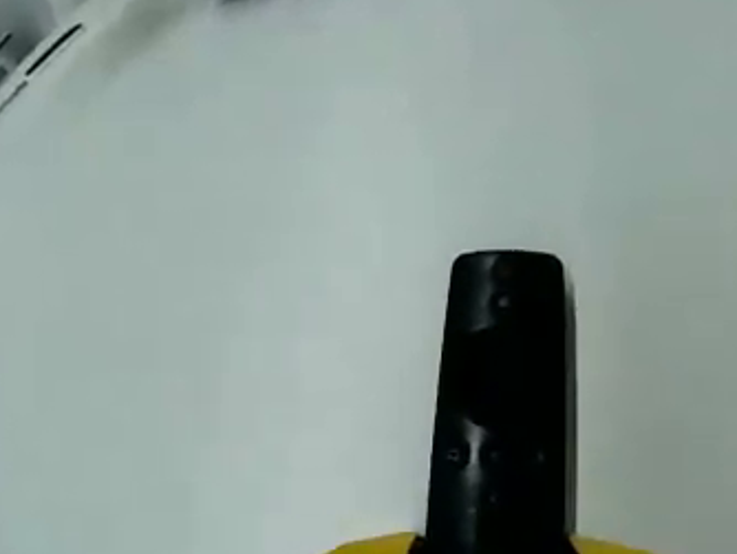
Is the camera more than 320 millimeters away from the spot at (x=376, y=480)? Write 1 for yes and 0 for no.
0

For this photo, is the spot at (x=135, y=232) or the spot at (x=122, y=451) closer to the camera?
the spot at (x=122, y=451)

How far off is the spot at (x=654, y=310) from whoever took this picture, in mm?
~136 millimeters

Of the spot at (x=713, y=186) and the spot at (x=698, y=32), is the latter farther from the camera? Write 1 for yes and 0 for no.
1

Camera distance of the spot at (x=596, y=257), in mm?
~152 millimeters

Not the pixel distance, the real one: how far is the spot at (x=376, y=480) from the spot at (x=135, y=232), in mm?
~179 millimeters

